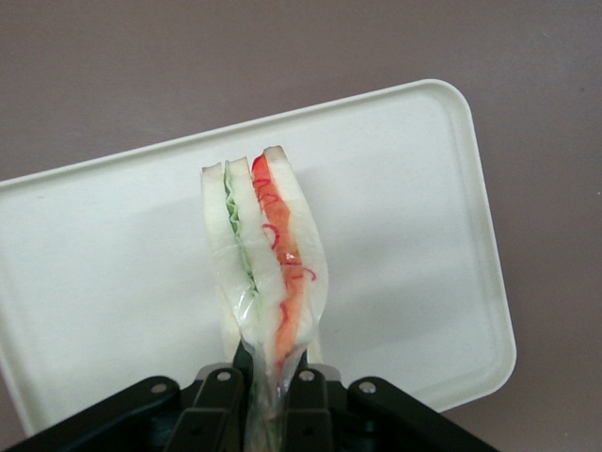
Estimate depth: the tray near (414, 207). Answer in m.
0.296

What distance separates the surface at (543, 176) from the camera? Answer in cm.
31.2

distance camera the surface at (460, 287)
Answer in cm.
30.8

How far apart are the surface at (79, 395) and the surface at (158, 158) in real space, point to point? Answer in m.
0.185

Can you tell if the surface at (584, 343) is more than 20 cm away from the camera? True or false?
true

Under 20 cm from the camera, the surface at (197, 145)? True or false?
false

